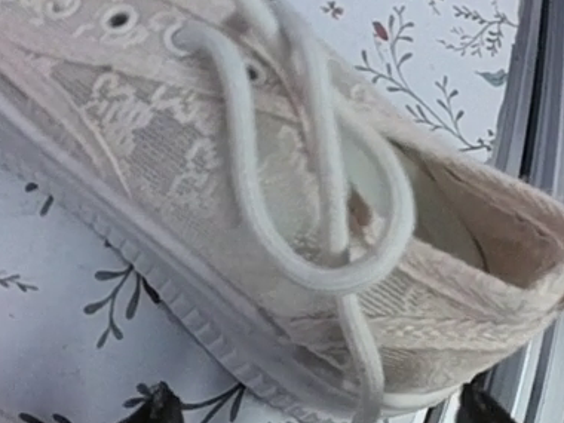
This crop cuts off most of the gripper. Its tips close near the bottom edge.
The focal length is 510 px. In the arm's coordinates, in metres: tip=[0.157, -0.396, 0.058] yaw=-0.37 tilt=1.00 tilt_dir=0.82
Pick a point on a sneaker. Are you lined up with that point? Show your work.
Sneaker: at (348, 261)
Spot straight below the gripper: (230, 405)
Offset right in the image ≈ -0.002 m
Offset up in the image ≈ 0.029 m
Image right, in the arm's axes = (cos(yaw), sin(yaw)) = (cos(-0.37), sin(-0.37)) = (0.932, -0.362)
Image up, in the arm's axes = (-sin(yaw), cos(yaw)) = (0.362, 0.932)
Move = offset right × image right + offset up × image up = -0.002 × (0.932, -0.362) + 0.029 × (0.362, 0.932) = (0.009, 0.028) m
New position = tip + move = (0.157, -0.396) + (0.009, 0.028) = (0.166, -0.368) m
Distance to move = √(0.009² + 0.028²) = 0.029 m
Lined up (within 0.02 m)? 0.029 ≥ 0.02, so no
